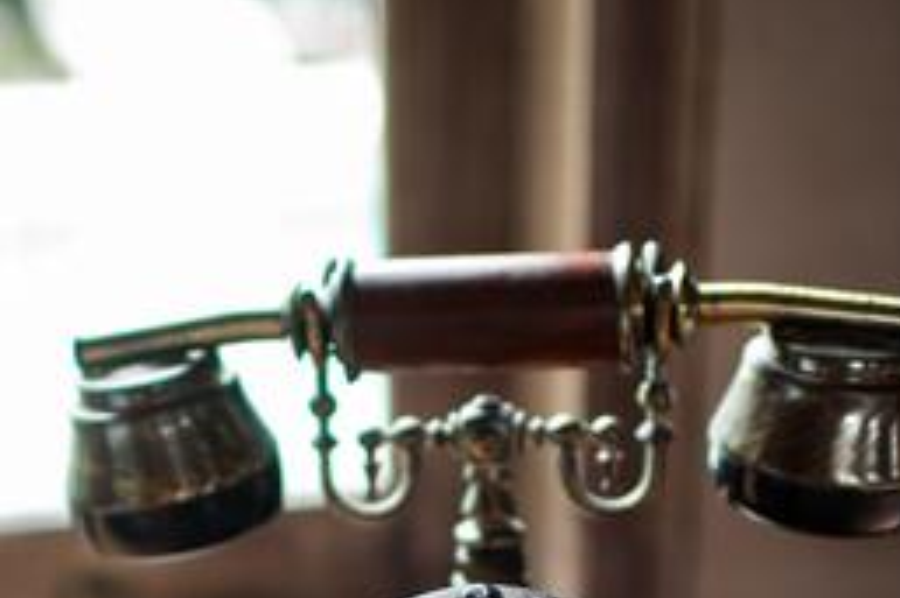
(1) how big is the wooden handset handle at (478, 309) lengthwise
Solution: 8.3 centimetres
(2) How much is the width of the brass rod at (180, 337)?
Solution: 0.9 centimetres
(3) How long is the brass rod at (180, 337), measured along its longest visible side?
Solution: 6.5 centimetres
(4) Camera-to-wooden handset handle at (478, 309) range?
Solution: 91.6 centimetres
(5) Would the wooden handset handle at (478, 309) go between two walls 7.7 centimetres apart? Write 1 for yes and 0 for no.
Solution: 1
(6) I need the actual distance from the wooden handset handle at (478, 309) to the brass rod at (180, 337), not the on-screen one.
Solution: 9.4 centimetres
